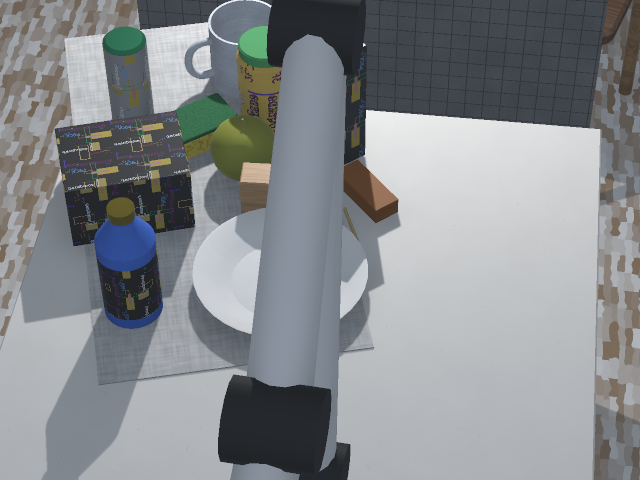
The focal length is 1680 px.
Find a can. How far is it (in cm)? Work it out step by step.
Location: (127, 73)
Edge pixels: (122, 27), (134, 116)
Size in pixels = sqrt((134 - 122)**2 + (116 - 27)**2) = 90 px
True size ~ 11.3 cm
Distance = focal length * true size / size in pixels = 1680 * 11.3 / 90 = 210.9 cm
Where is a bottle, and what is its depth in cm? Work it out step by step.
Location: (128, 267)
Edge pixels: (98, 267), (157, 258)
Size in pixels = sqrt((157 - 98)**2 + (267 - 258)**2) = 60 px
True size ~ 6.4 cm
Distance = focal length * true size / size in pixels = 1680 * 6.4 / 60 = 179.2 cm
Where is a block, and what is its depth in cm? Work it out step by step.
Location: (368, 192)
Edge pixels: (356, 203), (378, 181)
Size in pixels = sqrt((378 - 356)**2 + (203 - 181)**2) = 31 px
True size ~ 3.7 cm
Distance = focal length * true size / size in pixels = 1680 * 3.7 / 31 = 200.5 cm
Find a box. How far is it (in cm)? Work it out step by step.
Location: (126, 170)
Edge pixels: (64, 187), (188, 168)
Size in pixels = sqrt((188 - 64)**2 + (187 - 168)**2) = 125 px
True size ~ 14.2 cm
Distance = focal length * true size / size in pixels = 1680 * 14.2 / 125 = 190.8 cm
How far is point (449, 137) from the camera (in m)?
2.097
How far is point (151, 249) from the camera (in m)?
1.817
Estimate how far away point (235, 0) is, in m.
2.138
